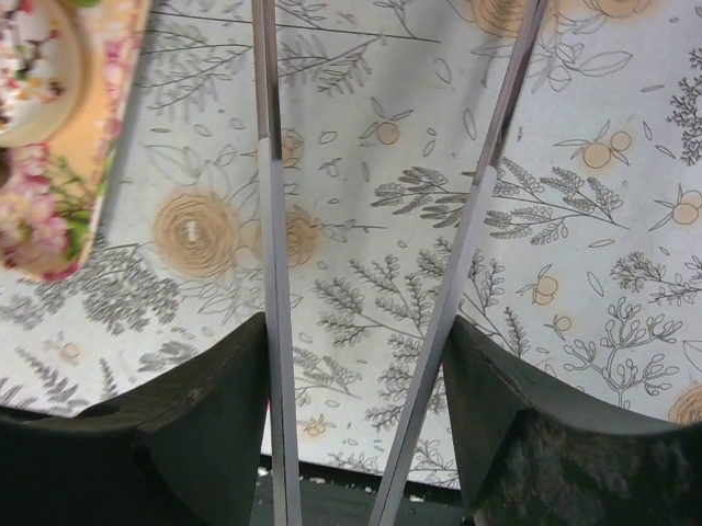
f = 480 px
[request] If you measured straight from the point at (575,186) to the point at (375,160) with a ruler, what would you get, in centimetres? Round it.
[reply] 9 cm
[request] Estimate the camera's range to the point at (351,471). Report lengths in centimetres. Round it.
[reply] 24 cm
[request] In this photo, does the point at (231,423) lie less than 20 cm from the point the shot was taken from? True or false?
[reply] true
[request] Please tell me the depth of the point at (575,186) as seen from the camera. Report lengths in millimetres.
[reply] 202 mm
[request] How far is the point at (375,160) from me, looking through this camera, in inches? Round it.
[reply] 8 in
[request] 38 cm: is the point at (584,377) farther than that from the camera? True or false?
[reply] false
